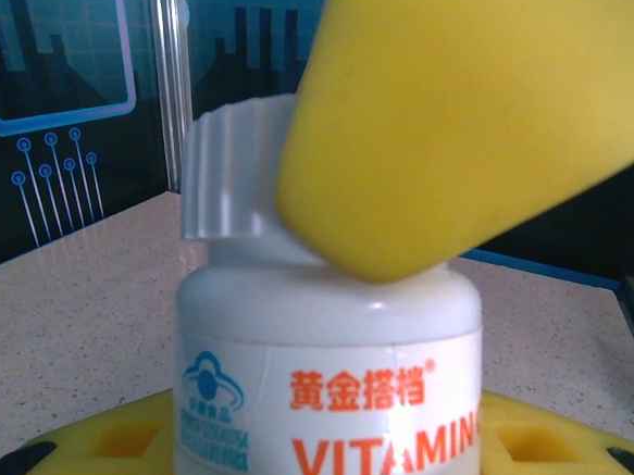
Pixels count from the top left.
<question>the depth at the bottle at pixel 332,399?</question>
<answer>approx. 0.05 m</answer>
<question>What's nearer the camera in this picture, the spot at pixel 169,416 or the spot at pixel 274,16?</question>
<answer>the spot at pixel 169,416</answer>
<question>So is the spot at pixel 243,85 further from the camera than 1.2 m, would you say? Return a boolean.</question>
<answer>false</answer>
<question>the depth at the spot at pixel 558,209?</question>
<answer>approx. 0.57 m</answer>
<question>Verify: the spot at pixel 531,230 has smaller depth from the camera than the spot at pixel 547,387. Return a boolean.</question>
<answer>false</answer>
